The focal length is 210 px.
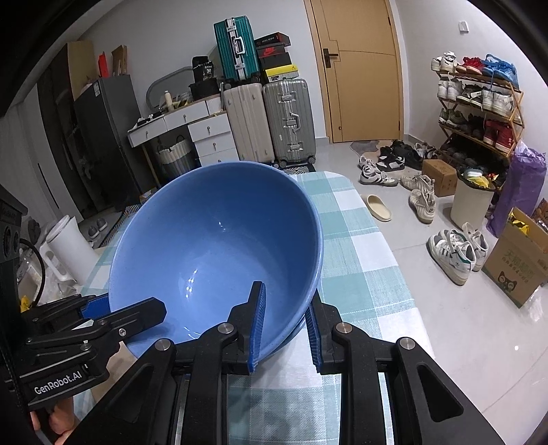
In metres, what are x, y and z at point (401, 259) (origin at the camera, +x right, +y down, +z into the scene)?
(0.568, 0.115, 0.897)

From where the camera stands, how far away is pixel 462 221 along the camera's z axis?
36.02 inches

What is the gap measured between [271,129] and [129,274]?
73.43 inches

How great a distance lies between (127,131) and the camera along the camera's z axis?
1.585 meters

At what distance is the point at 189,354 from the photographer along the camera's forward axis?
0.069m

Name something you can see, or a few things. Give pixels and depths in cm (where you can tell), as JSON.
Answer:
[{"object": "loaded shoe rack", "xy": [480, 103]}, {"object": "wooden door", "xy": [363, 68], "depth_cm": 171.6}]

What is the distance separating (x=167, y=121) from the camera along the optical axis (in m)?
1.525

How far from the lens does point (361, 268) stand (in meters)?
0.312

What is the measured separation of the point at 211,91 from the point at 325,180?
1.647 meters

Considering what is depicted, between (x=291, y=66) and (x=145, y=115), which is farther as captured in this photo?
(x=145, y=115)

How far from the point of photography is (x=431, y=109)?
156.0 cm

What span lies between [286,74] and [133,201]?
2.124 metres

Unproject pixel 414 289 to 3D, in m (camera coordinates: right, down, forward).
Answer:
(0.566, 0.234, 0.761)

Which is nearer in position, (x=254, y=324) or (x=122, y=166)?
(x=254, y=324)

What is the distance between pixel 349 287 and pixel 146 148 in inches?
94.94

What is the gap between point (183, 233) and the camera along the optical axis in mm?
202

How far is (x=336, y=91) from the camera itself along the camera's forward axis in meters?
1.929

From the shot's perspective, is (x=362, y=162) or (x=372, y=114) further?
(x=372, y=114)
